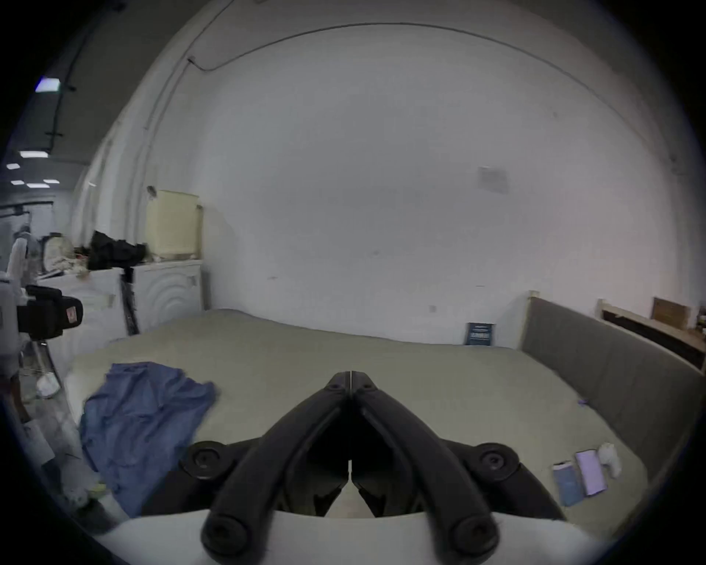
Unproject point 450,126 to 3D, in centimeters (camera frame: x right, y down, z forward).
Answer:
(57.3, -91.7, 91.1)

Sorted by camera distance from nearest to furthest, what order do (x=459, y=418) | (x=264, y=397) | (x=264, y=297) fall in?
(x=459, y=418) → (x=264, y=397) → (x=264, y=297)

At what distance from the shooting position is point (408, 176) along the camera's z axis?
1022 millimetres

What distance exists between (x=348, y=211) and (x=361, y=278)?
0.383m

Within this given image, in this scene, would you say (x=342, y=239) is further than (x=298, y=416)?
Yes

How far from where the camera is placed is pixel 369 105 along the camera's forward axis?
3.300 feet

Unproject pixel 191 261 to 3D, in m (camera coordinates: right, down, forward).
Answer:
(-1.101, -0.148, 1.144)

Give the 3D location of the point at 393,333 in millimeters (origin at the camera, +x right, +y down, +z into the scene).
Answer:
(226, 285, 1141)

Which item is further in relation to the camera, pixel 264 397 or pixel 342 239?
pixel 342 239

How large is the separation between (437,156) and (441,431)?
48.91 inches

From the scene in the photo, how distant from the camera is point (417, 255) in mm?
1066

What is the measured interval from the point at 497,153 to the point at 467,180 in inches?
11.86

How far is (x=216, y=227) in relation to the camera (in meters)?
1.397

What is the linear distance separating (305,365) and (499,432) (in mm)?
710

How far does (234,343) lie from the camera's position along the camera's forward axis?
0.869 metres

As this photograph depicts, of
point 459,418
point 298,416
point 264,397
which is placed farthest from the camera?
point 264,397

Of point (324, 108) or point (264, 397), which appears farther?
point (324, 108)

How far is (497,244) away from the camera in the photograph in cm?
94.7

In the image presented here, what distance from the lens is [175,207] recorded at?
3.317 ft

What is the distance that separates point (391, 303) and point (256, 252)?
3.100 feet

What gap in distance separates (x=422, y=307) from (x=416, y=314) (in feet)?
0.165

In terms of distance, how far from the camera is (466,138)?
902 millimetres

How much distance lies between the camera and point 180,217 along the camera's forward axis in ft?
3.524
